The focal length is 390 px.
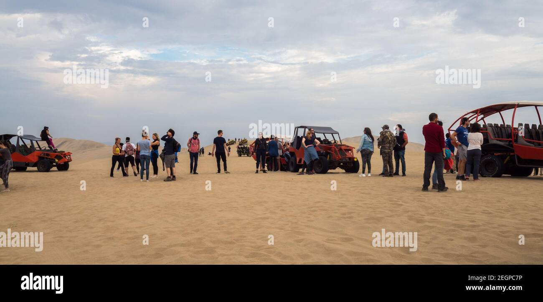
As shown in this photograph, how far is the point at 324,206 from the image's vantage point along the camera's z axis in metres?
8.68

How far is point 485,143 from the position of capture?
1489 centimetres

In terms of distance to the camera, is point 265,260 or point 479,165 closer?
point 265,260

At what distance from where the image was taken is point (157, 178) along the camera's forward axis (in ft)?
56.0

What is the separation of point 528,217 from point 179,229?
616 cm

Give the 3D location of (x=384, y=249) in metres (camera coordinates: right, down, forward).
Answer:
(1.49, 1.30, 5.18)

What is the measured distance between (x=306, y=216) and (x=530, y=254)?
3704mm

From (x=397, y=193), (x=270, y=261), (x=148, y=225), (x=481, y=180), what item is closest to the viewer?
(x=270, y=261)

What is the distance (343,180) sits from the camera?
14.9 meters

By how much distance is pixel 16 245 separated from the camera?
5.62m

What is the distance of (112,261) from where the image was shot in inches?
189

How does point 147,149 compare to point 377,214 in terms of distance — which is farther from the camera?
point 147,149

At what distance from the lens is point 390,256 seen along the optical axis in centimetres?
488

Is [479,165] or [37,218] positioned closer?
[37,218]

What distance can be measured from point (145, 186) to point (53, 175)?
8650mm

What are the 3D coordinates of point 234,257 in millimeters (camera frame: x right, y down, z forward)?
(-455, 1315, 4824)

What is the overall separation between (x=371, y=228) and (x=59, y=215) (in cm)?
625

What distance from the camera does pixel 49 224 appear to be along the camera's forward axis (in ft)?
23.5

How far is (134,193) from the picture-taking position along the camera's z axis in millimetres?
11414

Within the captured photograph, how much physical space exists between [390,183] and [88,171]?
57.9 feet

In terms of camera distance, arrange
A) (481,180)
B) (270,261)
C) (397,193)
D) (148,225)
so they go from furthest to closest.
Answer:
(481,180)
(397,193)
(148,225)
(270,261)

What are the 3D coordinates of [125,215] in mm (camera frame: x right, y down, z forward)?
(-2963, 1306, 7926)
